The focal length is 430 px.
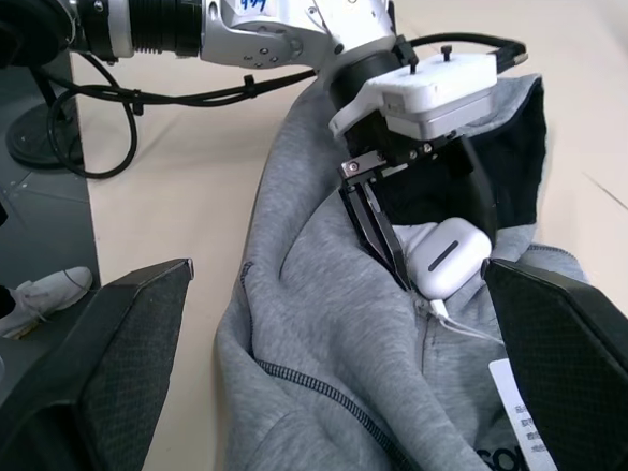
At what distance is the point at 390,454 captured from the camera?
16.9 cm

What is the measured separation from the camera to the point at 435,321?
0.222 meters

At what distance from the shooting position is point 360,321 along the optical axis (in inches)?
8.05

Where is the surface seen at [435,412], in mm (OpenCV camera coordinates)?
(46, 67, 161)

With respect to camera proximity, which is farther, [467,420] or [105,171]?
[105,171]

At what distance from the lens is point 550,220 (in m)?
0.310

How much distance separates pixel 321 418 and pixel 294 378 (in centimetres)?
2.3

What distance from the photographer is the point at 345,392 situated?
0.188m

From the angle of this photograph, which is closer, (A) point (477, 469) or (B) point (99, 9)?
(A) point (477, 469)

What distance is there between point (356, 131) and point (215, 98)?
14.5 cm

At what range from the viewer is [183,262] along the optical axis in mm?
100

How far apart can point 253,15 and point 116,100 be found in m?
0.142

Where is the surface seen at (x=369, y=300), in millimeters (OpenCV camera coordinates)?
(27, 32, 211)

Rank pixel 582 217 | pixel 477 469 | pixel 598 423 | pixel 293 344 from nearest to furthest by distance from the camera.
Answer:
pixel 598 423, pixel 477 469, pixel 293 344, pixel 582 217

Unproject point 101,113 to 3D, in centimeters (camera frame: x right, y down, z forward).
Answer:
(-19.4, -11.2, 37.9)

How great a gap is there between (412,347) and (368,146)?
4.51 inches

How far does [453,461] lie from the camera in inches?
5.82

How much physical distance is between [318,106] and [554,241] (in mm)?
194

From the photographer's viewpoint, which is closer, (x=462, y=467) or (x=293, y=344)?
(x=462, y=467)

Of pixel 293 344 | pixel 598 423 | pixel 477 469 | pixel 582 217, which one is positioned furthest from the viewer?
pixel 582 217

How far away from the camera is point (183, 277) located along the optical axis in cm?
9.9

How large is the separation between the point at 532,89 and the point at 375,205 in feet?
0.628

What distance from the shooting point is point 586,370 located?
0.067 metres
